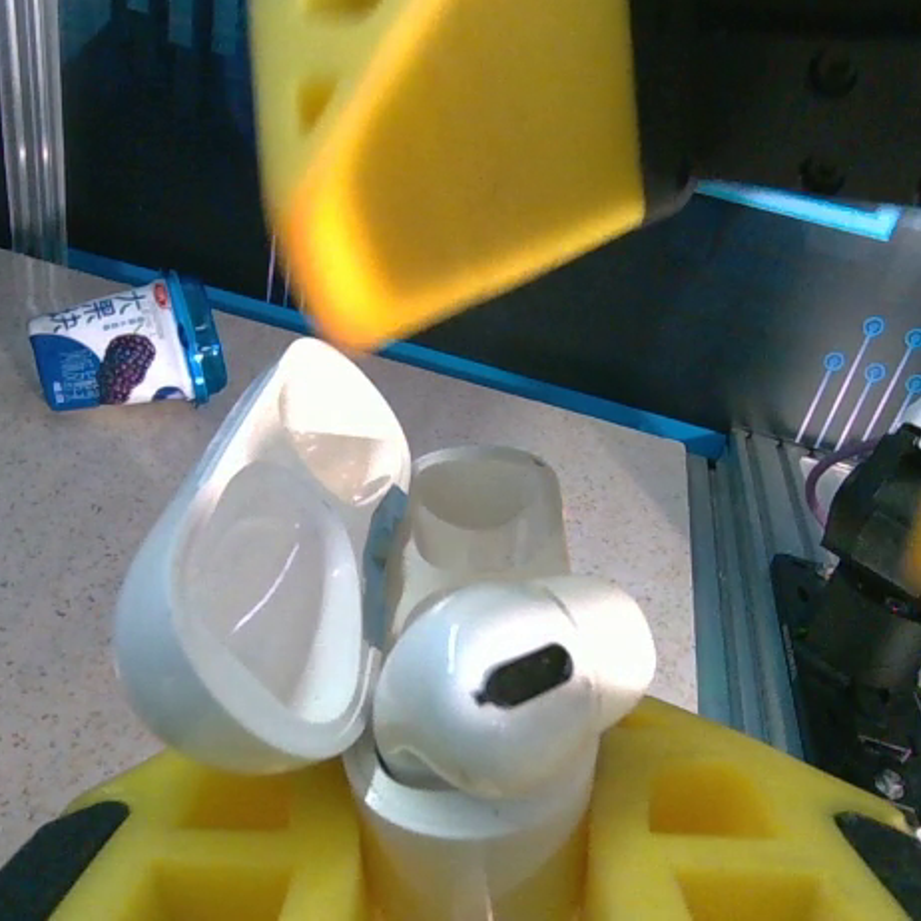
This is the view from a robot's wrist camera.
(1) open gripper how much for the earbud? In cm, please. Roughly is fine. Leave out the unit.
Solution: 2
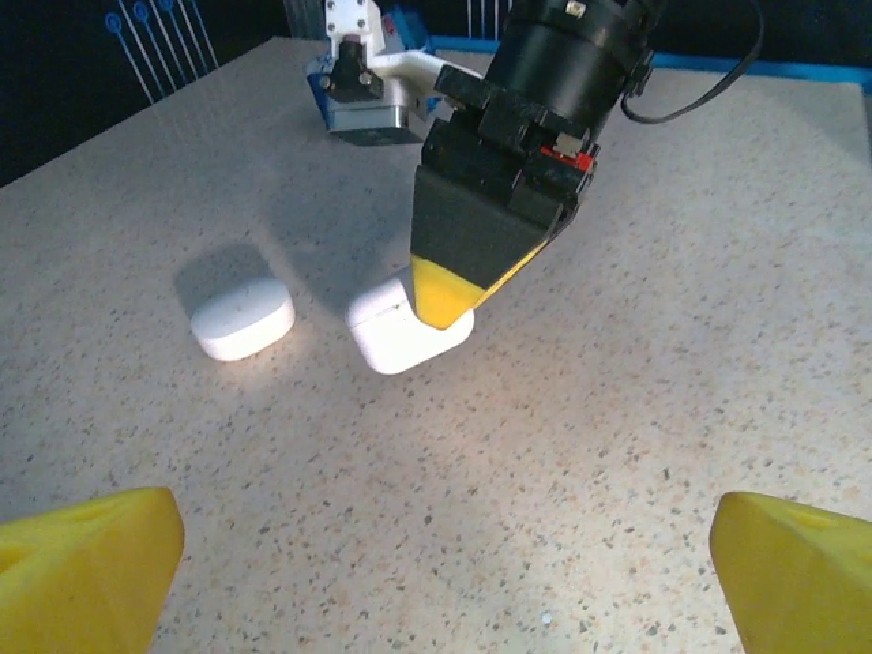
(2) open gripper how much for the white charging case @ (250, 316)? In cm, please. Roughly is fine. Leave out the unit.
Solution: 4
